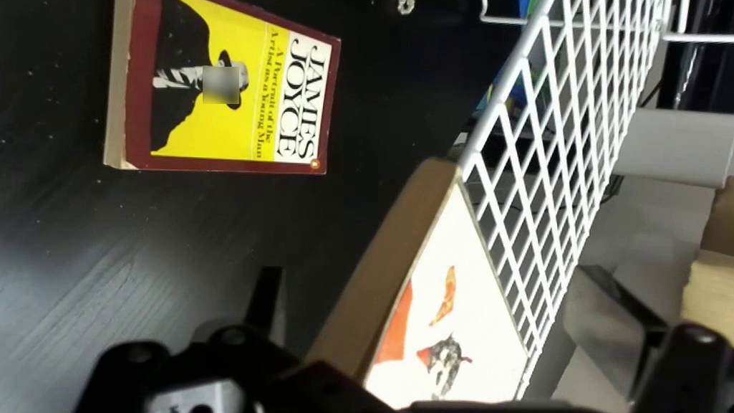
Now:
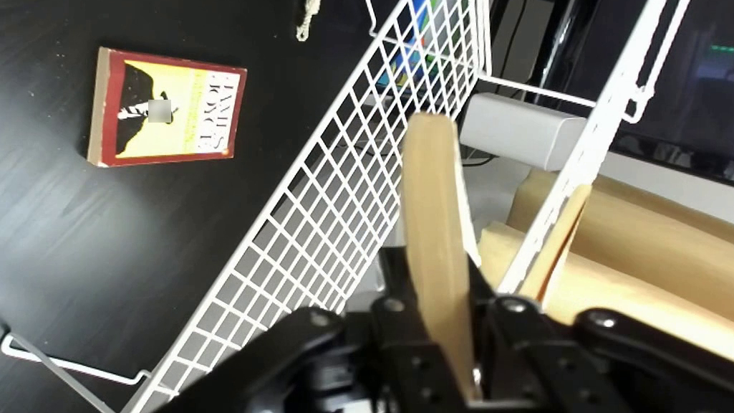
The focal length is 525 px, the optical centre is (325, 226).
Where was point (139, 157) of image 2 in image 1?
[188, 158]
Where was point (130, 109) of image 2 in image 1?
[173, 73]
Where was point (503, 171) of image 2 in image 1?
[629, 210]
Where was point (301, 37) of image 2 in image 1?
[404, 9]
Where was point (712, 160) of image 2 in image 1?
out of view
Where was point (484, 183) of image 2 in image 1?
[610, 225]
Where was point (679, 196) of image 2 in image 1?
out of view
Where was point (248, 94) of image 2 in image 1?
[342, 80]
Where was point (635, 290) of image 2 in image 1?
out of view
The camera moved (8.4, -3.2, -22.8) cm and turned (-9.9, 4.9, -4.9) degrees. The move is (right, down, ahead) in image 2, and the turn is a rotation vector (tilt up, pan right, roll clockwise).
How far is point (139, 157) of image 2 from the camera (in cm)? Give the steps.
In image 1: (188, 158)
Lens distortion: small
Without the rotation = (188, 158) rotated by (9.9, -4.9, 4.9) degrees = (143, 45)
Parallax in y = 45 − 157 = -112 px
Pixels from centre = 45 − 226 = -181 px
Depth = (focal length × move down − pixels from centre × move ahead) ÷ parallax = (525 × (-3.2) − (-181) × (-22.8)) ÷ (-112) = (-1680 − 4126.8) ÷ (-112) = -5806.8 ÷ (-112) = 51.8 cm
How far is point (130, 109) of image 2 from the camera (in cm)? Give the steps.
In image 1: (173, 73)
Lens distortion: small
Without the rotation = (173, 73) rotated by (9.9, -4.9, 4.9) degrees = (129, -54)
Parallax in y = -54 − 109 = -163 px
Pixels from centre = -54 − 226 = -280 px
Depth = (focal length × move down − pixels from centre × move ahead) ÷ parallax = (525 × (-3.2) − (-280) × (-22.8)) ÷ (-163) = (-1680 − 6384) ÷ (-163) = -8064 ÷ (-163) = 49.5 cm
